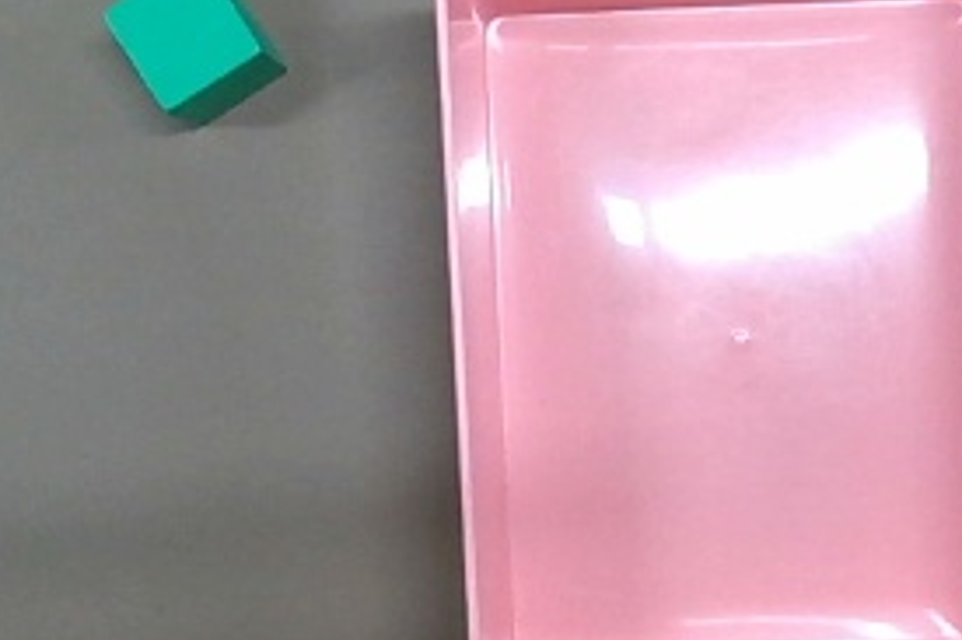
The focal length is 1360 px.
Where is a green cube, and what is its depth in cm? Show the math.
Location: (187, 33)
Edges: (142, 75), (244, 7)
Size in pixels = √((244 - 142)² + (75 - 7)²) = 123 px
Real size ≈ 5.1 cm
Depth = focal length × real size / size in pixels = 1360 × 5.1 / 123 = 56.4 cm
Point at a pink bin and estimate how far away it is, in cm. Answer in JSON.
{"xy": [764, 159], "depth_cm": 60.8}
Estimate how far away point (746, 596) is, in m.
0.634
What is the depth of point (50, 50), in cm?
60.4
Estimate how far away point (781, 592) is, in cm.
63.4
